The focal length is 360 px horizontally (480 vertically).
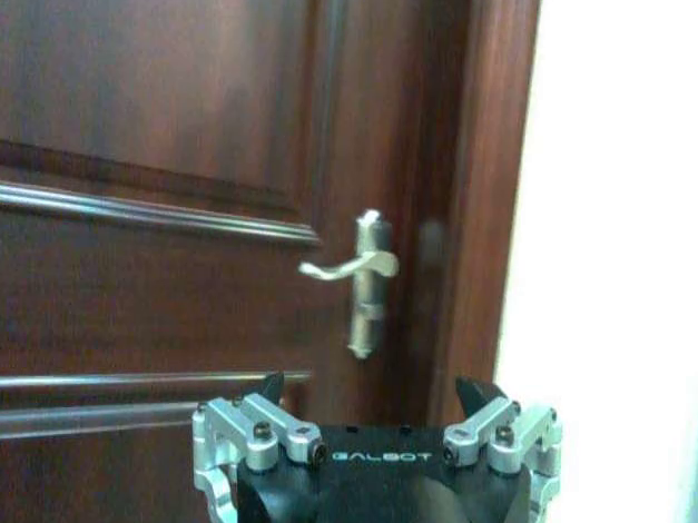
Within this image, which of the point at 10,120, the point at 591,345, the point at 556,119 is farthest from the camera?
the point at 591,345

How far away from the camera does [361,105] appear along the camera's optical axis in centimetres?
48.5

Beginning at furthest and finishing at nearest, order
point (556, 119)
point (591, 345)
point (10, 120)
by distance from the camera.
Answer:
point (591, 345) → point (556, 119) → point (10, 120)

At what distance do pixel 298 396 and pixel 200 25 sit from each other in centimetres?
36.3

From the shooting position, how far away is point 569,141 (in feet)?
1.62

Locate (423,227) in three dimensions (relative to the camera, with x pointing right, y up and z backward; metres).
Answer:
(0.102, 0.035, -0.499)

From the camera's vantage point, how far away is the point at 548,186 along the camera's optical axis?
489mm

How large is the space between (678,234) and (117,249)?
804 millimetres

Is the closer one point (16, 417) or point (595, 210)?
point (16, 417)

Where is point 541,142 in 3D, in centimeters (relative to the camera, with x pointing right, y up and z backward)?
(25.4, 11.7, -48.0)

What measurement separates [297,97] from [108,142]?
21.4 centimetres

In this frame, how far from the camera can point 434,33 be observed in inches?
19.57

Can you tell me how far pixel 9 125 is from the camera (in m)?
0.37

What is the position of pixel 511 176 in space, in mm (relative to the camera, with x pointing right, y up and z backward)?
(193, 76, -433)

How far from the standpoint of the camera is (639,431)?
1.947 ft

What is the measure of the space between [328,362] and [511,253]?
0.27m

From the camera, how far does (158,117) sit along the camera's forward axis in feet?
1.35

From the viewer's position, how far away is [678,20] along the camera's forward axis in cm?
53.9

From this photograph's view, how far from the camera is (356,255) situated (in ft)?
1.66

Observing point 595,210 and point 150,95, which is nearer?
point 150,95

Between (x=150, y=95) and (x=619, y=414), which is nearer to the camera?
(x=150, y=95)

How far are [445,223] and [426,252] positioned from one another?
0.04m

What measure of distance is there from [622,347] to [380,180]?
1.411 feet
